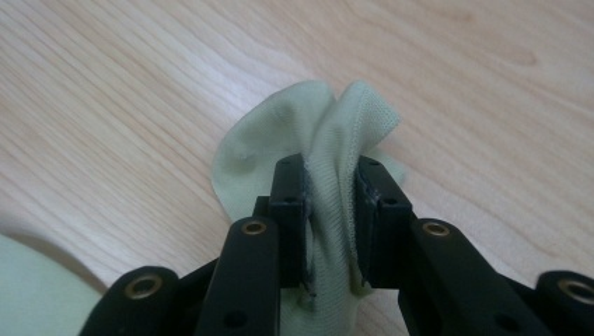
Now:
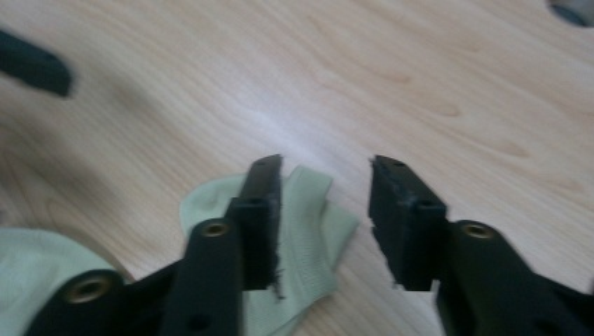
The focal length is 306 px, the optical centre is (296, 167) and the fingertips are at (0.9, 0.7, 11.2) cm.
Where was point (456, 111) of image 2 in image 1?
[531, 58]
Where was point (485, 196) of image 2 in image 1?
[579, 166]
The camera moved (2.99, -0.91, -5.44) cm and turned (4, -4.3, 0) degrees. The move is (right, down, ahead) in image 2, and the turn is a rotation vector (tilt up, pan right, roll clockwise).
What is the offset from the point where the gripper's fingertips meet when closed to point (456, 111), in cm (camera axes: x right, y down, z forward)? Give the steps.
In image 1: (531, 58)
Lens distortion: small
With the camera's turn undone = (531, 58) rotated by (-4, 4.3, 0) degrees = (564, 76)
Parallax in x = 564 − 456 = 108 px
Pixels from centre = 564 − 296 = 268 px
Depth = (focal length × move right − pixels from centre × move ahead) ÷ parallax = (306 × 2.99 − 268 × (-5.44)) ÷ 108 = (914.94 − (-1457.92)) ÷ 108 = 2372.86 ÷ 108 = 22.0 cm
Right of the camera = (x − centre x) × depth ÷ focal length = (456 − 296) × 22.0 ÷ 306 = 11.5 cm
Down from the camera = (y − centre y) × depth ÷ focal length = (111 − 167) × 22.0 ÷ 306 = -4.0 cm
Offset = (right, down, depth) − fingertips = (11.5, -4.0, 22.0) − (0.9, 0.7, 11.2) = (10.6, -4.7, 10.8) cm
If I closed now, would that point be between the fingertips? no
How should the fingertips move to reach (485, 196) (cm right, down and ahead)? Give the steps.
In image 1: (579, 166)
Lens distortion: small
With the camera's turn undone = (579, 166) rotated by (-4, 4.3, 0) degrees = (626, 188)
Parallax in x = 626 − 485 = 141 px
Pixels from centre = 626 − 296 = 330 px
Depth = (focal length × move right − pixels from centre × move ahead) ÷ parallax = (306 × 2.99 − 330 × (-5.44)) ÷ 141 = (914.94 − (-1795.2)) ÷ 141 = 2710.14 ÷ 141 = 19.2 cm
Right of the camera = (x − centre x) × depth ÷ focal length = (485 − 296) × 19.2 ÷ 306 = 11.9 cm
Down from the camera = (y − centre y) × depth ÷ focal length = (196 − 167) × 19.2 ÷ 306 = 1.8 cm
Offset = (right, down, depth) − fingertips = (11.9, 1.8, 19.2) − (0.9, 0.7, 11.2) = (11.0, 1.1, 8.0) cm
If I closed now, would that point be between the fingertips? no
